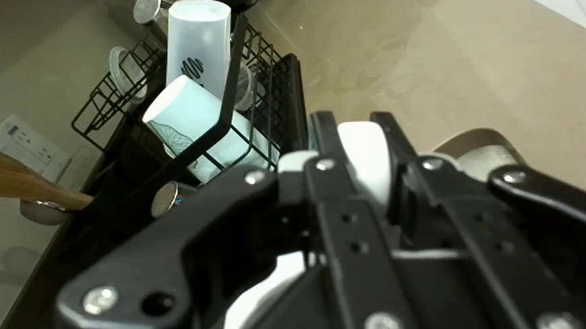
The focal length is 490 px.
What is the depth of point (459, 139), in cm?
38.7
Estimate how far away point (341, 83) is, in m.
0.608
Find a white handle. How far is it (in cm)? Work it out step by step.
Location: (366, 150)
Endpoints: (356, 121), (387, 205)
Apparent size = √((387 − 356)² + (205 − 121)²) = 90 px
Physical size ≈ 2.8 cm
Depth = focal length × physical size / apparent size = 490 × 2.8 / 90 = 15.2 cm
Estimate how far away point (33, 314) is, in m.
0.547
